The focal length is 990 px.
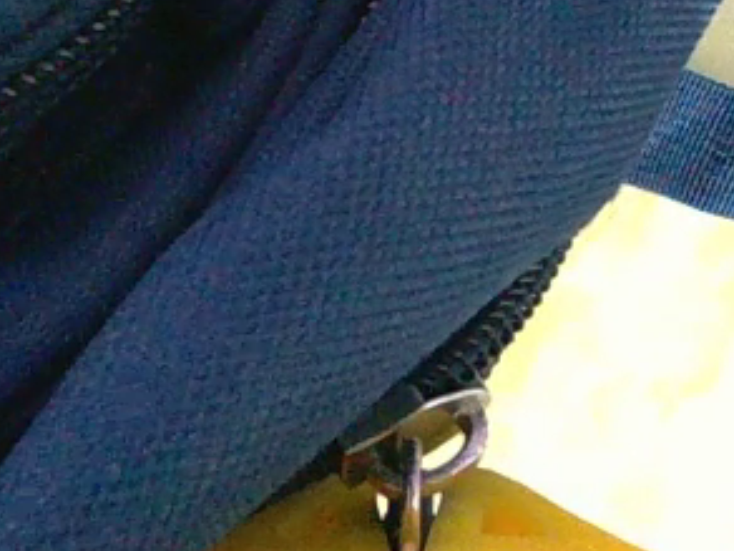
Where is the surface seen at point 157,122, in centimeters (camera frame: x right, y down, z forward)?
(-2.5, -1.8, 11.7)

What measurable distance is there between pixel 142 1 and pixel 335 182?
4.6 cm

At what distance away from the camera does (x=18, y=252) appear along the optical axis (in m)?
0.115

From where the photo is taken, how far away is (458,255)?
81 millimetres

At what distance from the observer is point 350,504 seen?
0.087 m

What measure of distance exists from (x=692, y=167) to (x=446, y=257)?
11.5cm

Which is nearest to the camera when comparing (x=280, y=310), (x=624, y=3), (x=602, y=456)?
(x=280, y=310)

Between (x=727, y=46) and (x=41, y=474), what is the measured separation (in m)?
0.170

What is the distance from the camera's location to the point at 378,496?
88 millimetres

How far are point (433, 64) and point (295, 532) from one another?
0.133 feet

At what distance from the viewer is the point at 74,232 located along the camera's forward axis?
0.113m

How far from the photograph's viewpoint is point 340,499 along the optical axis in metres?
0.087

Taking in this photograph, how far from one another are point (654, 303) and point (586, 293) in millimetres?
14

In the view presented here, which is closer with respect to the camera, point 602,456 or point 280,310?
point 280,310

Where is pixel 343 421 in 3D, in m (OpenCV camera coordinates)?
(-0.002, 0.011, 0.077)

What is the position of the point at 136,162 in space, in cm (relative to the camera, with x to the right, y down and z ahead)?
(-2.7, -1.3, 11.5)

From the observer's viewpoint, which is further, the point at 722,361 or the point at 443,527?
the point at 722,361

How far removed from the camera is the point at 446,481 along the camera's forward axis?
0.089 metres

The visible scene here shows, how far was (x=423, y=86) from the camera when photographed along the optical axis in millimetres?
84

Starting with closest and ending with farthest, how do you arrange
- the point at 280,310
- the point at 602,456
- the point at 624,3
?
the point at 280,310 < the point at 624,3 < the point at 602,456

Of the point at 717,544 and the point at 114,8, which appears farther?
the point at 717,544

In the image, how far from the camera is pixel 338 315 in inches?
2.90
